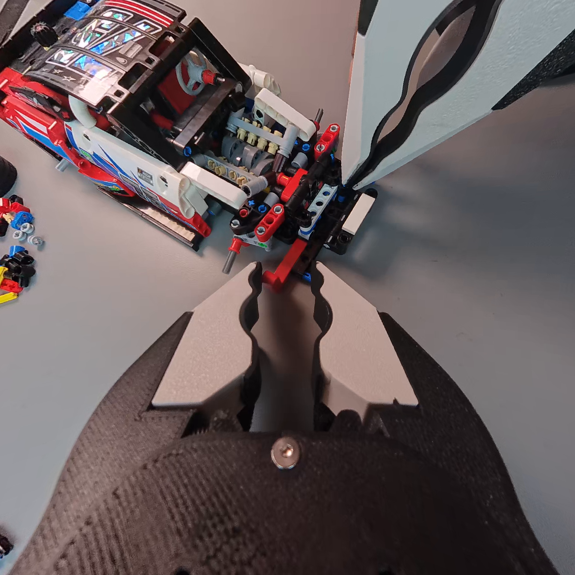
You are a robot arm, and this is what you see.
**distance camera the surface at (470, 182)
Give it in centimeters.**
15.9

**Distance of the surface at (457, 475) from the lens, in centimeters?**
5.0

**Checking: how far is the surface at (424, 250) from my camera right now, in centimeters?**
15.1

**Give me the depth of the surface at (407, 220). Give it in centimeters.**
15.7

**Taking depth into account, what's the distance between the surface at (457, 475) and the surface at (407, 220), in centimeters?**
14.2

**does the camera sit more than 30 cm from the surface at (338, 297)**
No

